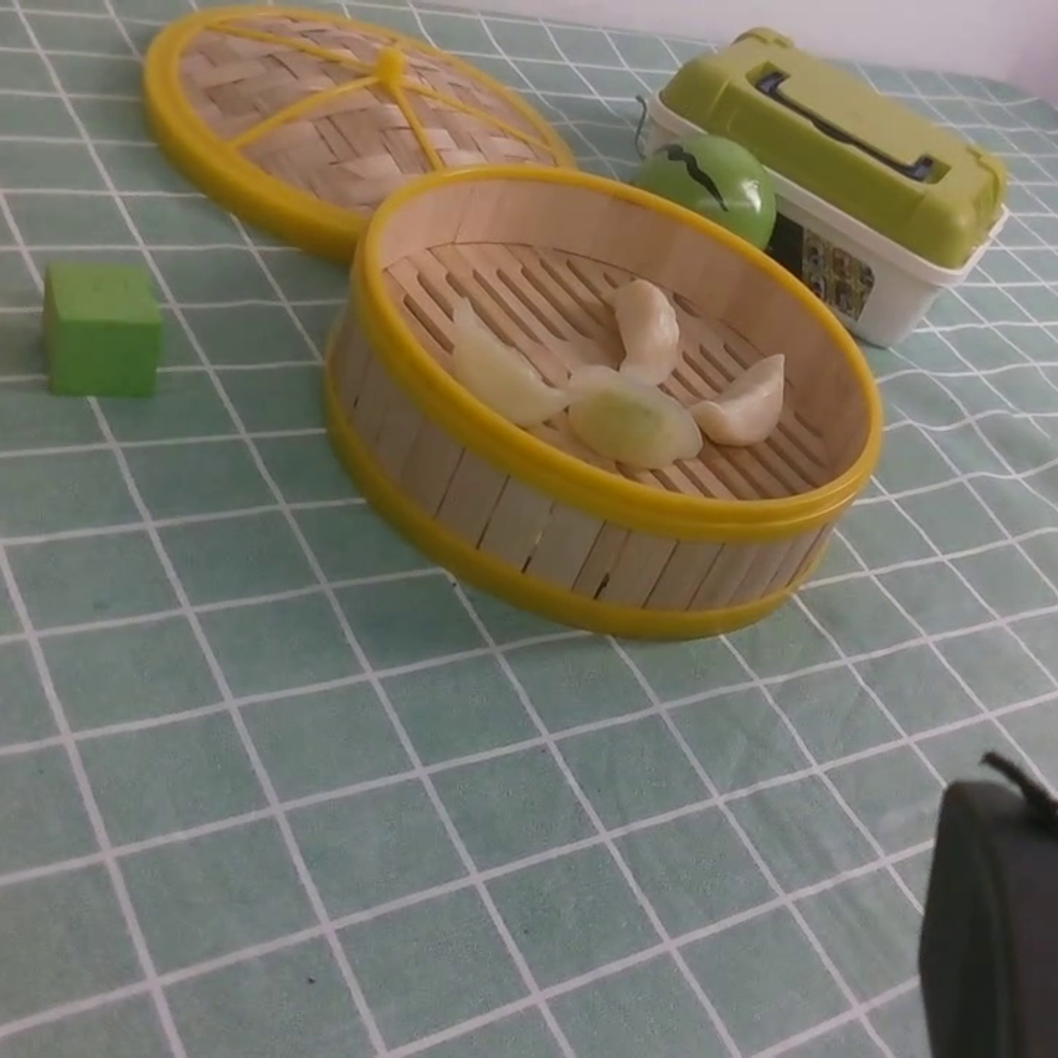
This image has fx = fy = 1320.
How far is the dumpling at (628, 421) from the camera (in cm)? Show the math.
True size: about 5.7 cm
Endpoints: (568, 396), (698, 450)
Apparent size = sqrt((698 - 568)^2 + (450 - 396)^2) = 141 px
Distance from the camera = focal length * true size / apparent size = 1320 * 5.7 / 141 = 53.4 cm
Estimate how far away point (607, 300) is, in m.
0.61
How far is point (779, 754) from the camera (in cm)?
48.4
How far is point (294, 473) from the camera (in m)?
0.50
